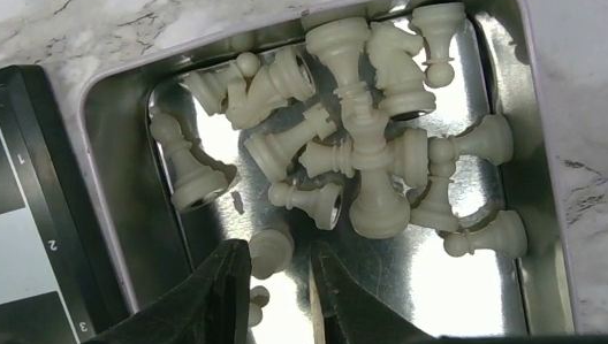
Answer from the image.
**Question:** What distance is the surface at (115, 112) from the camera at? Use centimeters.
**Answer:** 14.9

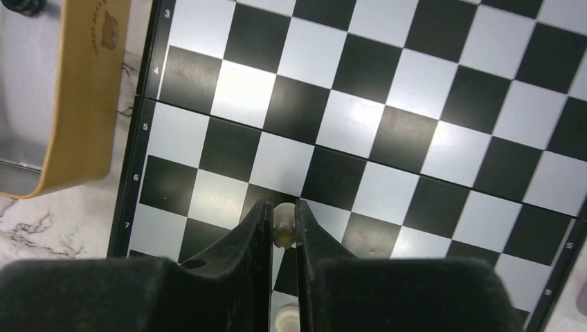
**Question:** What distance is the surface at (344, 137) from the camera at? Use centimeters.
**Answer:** 17.2

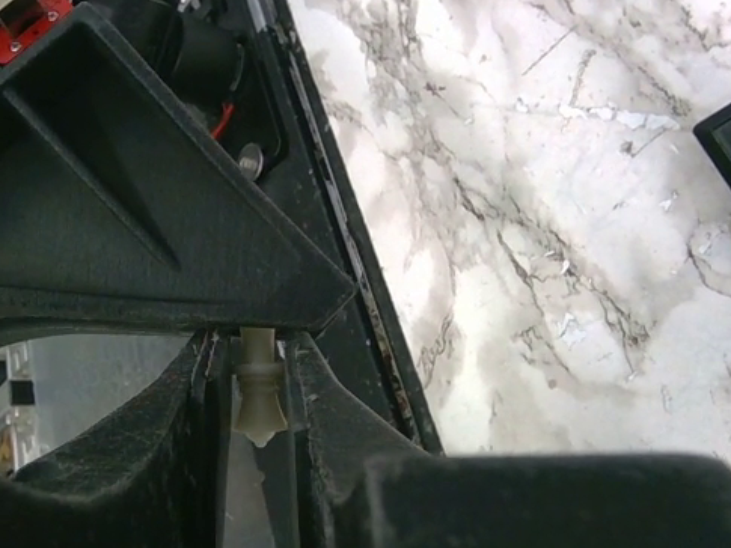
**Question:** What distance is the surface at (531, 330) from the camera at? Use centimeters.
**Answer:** 32.1

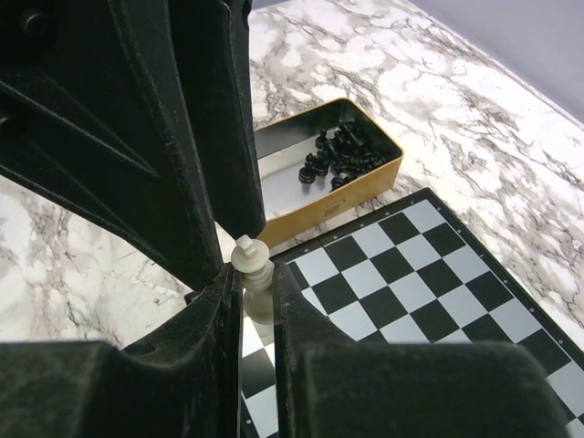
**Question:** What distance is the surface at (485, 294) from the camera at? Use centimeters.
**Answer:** 36.8

